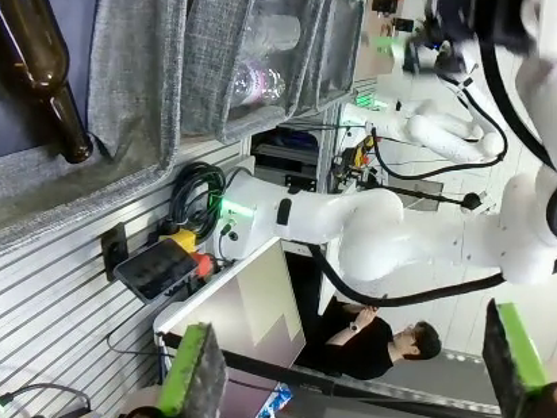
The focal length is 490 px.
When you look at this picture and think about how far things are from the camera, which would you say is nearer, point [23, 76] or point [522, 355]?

Point [522, 355]

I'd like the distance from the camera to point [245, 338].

1135 millimetres

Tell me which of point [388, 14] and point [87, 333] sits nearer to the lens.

Point [87, 333]

